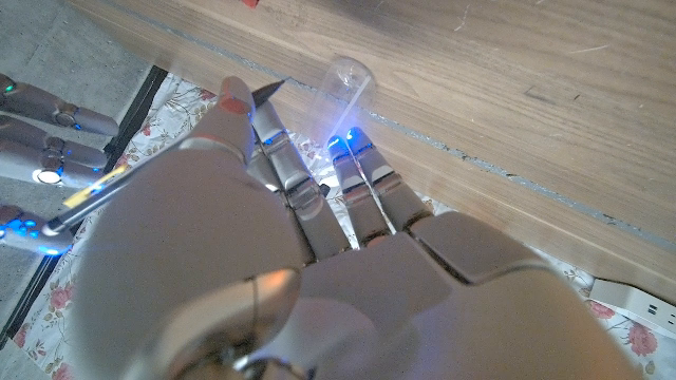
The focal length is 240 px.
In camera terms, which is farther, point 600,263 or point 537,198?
point 600,263

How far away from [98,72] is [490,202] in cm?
98.0

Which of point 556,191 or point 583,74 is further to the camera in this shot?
point 556,191

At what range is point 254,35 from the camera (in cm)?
29.5

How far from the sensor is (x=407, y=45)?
7.77 inches

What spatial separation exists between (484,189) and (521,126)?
0.18 meters

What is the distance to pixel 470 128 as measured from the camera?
0.26 meters

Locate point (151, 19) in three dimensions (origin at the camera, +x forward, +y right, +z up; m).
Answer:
(0.403, -0.309, 0.275)

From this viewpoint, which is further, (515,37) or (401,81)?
(401,81)

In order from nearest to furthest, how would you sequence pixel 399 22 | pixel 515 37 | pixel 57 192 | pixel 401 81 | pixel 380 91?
pixel 515 37, pixel 399 22, pixel 401 81, pixel 380 91, pixel 57 192

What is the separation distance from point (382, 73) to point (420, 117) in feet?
0.24

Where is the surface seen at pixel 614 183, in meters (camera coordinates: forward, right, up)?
(0.225, 0.267, 0.011)

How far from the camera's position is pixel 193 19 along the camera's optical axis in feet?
1.09

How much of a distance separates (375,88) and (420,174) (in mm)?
234

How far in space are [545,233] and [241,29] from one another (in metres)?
0.57

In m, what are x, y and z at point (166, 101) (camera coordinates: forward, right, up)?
(0.688, -0.485, 0.251)

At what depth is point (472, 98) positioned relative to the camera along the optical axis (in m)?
0.21

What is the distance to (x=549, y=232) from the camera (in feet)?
1.34

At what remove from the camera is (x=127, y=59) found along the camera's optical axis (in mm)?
676

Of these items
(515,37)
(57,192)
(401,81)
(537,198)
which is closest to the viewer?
(515,37)

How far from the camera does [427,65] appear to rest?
206 millimetres

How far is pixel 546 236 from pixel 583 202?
0.19m

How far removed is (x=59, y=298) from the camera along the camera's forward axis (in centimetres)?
66.4
